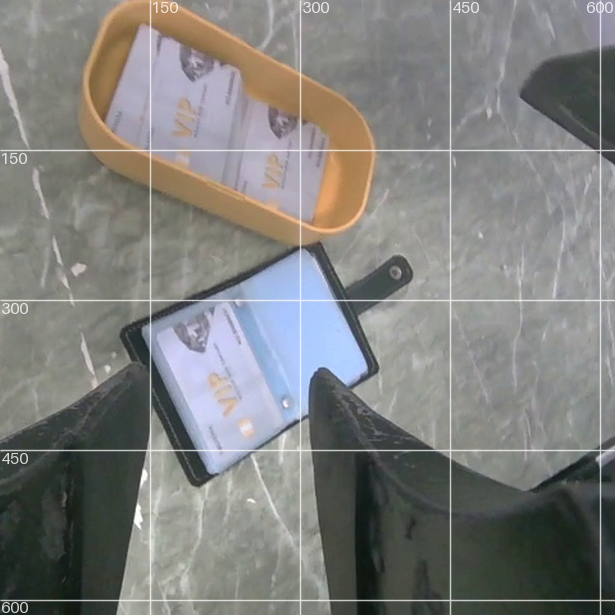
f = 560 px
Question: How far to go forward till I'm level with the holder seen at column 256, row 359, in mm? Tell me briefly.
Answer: That'd be 117 mm.

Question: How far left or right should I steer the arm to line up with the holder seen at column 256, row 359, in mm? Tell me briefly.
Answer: It comes to 8 mm right.

